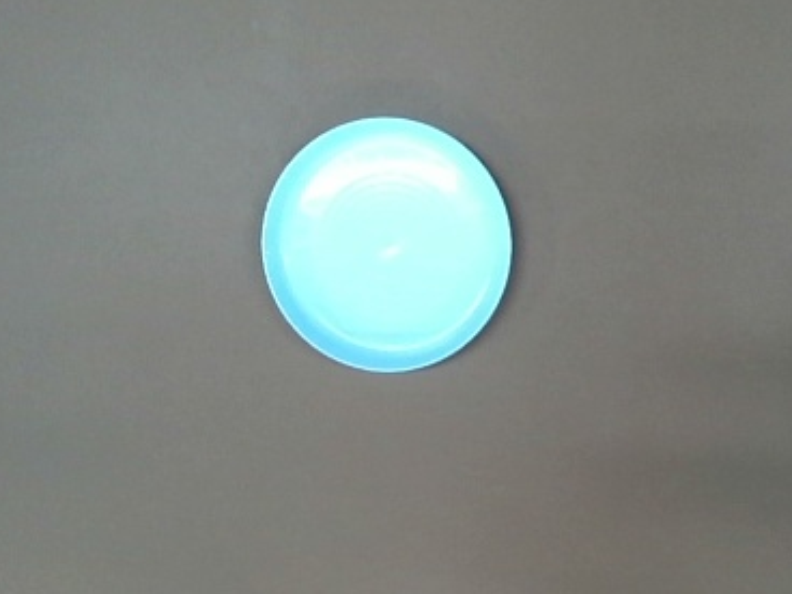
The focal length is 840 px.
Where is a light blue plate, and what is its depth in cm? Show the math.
Position in the image: (390, 244)
Opposite edges: (373, 120), (401, 370)
Size in pixels = √((401 − 373)² + (370 − 120)²) = 252 px
True size ≈ 18.4 cm
Distance from the camera = focal length × true size / size in pixels = 840 × 18.4 / 252 = 61.3 cm
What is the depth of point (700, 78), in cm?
59.7
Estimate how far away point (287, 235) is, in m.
0.623
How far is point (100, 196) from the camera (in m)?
0.636
